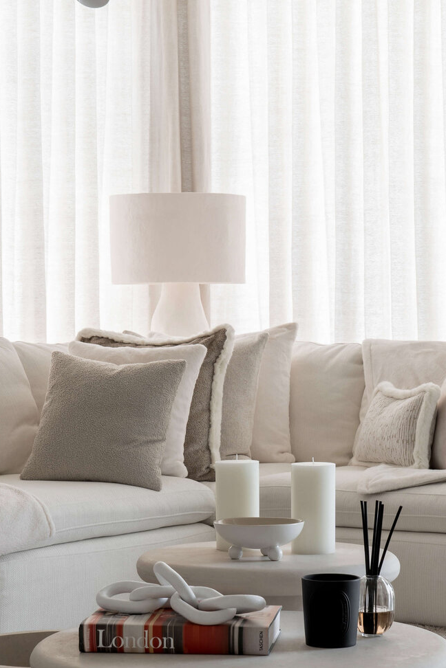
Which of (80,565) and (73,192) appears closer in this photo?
(80,565)

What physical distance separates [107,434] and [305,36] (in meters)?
2.54

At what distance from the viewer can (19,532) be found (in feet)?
11.2

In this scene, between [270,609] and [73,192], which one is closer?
[270,609]

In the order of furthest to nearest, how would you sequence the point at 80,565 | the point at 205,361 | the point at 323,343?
the point at 323,343 > the point at 205,361 > the point at 80,565

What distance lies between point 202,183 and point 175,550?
3325 mm

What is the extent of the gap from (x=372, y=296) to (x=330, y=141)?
746mm

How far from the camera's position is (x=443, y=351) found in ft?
14.8

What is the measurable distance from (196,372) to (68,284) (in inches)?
55.1

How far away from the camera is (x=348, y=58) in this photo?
5.58m

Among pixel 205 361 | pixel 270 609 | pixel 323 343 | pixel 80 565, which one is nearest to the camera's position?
pixel 270 609

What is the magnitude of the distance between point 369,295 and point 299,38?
4.06 ft

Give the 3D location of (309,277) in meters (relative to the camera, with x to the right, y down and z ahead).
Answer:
(0.39, -0.25, 5.69)

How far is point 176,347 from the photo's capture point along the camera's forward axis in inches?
170

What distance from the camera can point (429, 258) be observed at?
5.34 m

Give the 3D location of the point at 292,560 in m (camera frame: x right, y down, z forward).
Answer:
(0.15, 0.49, 2.73)

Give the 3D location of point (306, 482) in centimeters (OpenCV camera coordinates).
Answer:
(19, 33, 281)

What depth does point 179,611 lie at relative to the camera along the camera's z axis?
6.99ft

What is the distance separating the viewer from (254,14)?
5.88 m

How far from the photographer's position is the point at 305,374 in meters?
4.76

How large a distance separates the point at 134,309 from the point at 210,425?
167cm

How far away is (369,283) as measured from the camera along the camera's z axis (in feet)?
18.1

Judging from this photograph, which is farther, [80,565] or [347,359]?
[347,359]
